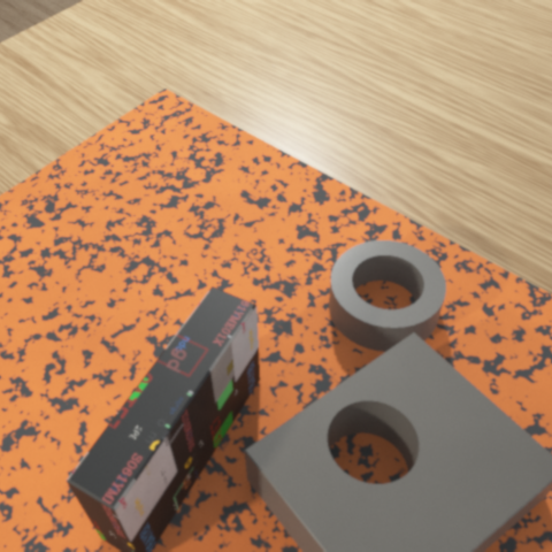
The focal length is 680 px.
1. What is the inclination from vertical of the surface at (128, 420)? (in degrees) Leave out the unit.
90
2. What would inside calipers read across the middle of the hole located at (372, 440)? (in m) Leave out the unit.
0.03
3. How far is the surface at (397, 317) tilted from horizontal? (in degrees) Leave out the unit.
0
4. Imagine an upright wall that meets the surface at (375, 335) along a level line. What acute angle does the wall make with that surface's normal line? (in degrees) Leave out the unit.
90
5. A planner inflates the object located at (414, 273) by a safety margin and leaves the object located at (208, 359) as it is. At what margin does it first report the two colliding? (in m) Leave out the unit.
0.05
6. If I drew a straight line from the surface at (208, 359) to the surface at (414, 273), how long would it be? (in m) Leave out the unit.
0.12
